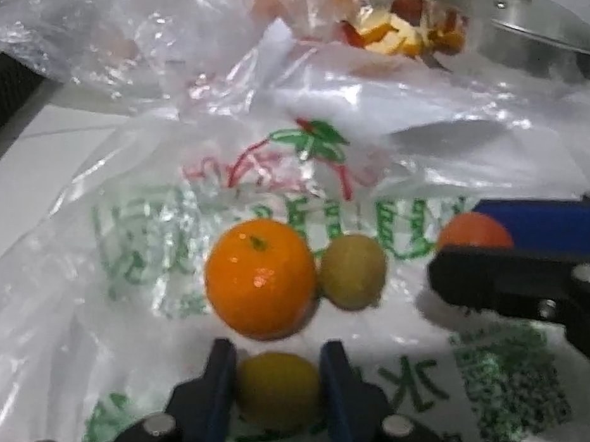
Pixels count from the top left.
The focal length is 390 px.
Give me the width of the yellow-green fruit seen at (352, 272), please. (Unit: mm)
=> 25 mm.
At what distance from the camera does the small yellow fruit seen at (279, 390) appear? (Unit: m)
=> 0.104 m.
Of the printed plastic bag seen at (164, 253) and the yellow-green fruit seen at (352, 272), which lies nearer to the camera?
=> The yellow-green fruit.
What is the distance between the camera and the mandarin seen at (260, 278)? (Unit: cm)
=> 12.1 cm.
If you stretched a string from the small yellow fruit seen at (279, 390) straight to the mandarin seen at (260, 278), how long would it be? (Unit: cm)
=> 3.6 cm.
